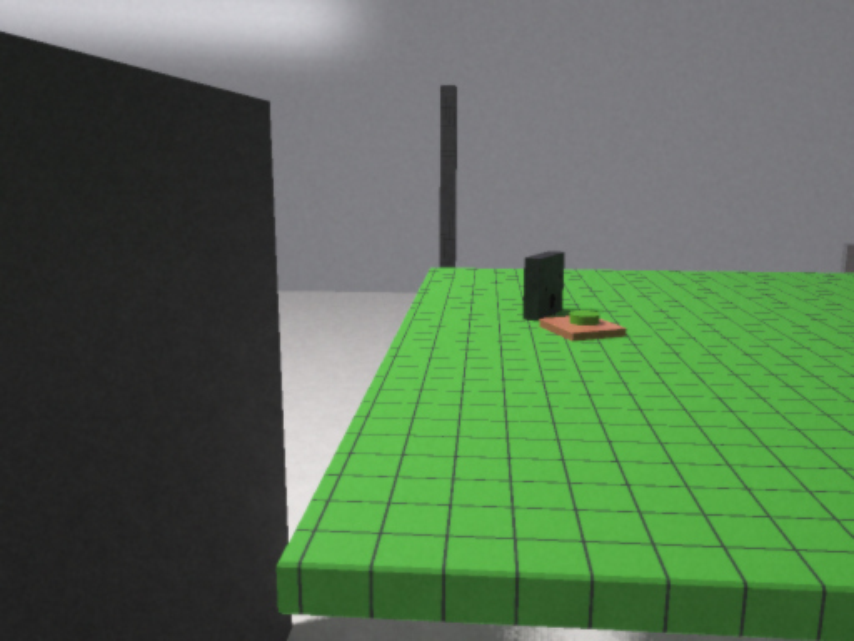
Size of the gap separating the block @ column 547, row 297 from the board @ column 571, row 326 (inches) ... 1.0
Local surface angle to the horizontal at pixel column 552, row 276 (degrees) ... 90
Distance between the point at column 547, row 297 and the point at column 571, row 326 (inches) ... 3.8
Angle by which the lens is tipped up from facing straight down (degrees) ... 78
